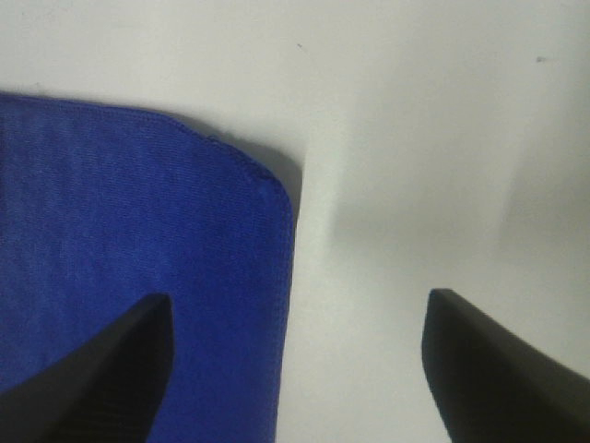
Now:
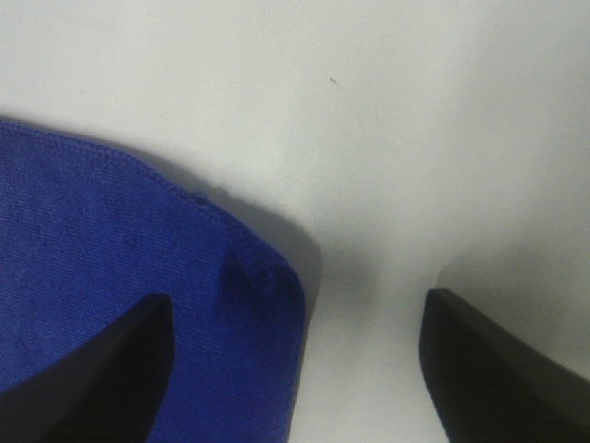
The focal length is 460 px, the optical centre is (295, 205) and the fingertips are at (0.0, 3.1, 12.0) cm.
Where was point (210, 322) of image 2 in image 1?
[228, 230]
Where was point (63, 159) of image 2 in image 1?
[117, 124]
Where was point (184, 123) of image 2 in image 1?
[201, 88]
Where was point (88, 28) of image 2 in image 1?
[129, 28]
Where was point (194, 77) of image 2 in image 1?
[205, 54]
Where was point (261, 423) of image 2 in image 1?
[268, 298]
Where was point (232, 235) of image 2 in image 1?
[240, 164]
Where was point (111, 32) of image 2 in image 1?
[145, 29]
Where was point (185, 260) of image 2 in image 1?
[208, 187]
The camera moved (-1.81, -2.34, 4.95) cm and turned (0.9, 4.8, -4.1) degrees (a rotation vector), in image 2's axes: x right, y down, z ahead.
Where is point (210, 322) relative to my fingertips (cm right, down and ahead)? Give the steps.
In image 1: (228, 230)
Lens distortion: small
Corrected for the turn = (228, 230) rotated by (-0.9, -4.8, 4.1) degrees = (186, 231)
Shift in y = 231 - 322 = -91 px
Pixels from centre = 231 - 205 = 26 px
Depth = (focal length * move down - pixels from centre * move ahead) / shift = (460 * (-2.34) - 26 * 4.95) / (-91) = (-1076.4 - 128.7) / (-91) = -1205.1 / (-91) = 13.2 cm
Right of the camera = (x - centre x) * depth / focal length = (210 - 295) * 13.2 / 460 = -2.4 cm
Down from the camera = (y - centre y) * depth / focal length = (322 - 205) * 13.2 / 460 = 3.4 cm
From the fingertips = (right, down, depth) - fingertips = (-2.4, 3.4, 13.2) - (0.0, 3.1, 12.0) = (-2.4, 0.3, 1.2) cm
Between the fingers? maybe
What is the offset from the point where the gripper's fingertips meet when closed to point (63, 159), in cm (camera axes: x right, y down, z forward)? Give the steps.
In image 1: (117, 124)
Lens distortion: small
Corrected for the turn = (117, 124) rotated by (-0.9, -4.8, 4.1) degrees = (78, 114)
Shift in y = 114 - 159 = -45 px
Pixels from centre = 114 - 205 = -91 px
Depth = (focal length * move down - pixels from centre * move ahead) / shift = (460 * (-2.34) - (-91) * 4.95) / (-45) = (-1076.4 - (-450.45)) / (-45) = -625.95 / (-45) = 13.9 cm
Right of the camera = (x - centre x) * depth / focal length = (63 - 295) * 13.9 / 460 = -7.0 cm
Down from the camera = (y - centre y) * depth / focal length = (159 - 205) * 13.9 / 460 = -1.4 cm
From the fingertips = (right, down, depth) - fingertips = (-7.0, -1.4, 13.9) - (0.0, 3.1, 12.0) = (-7.0, -4.5, 1.9) cm
Between the fingers? no
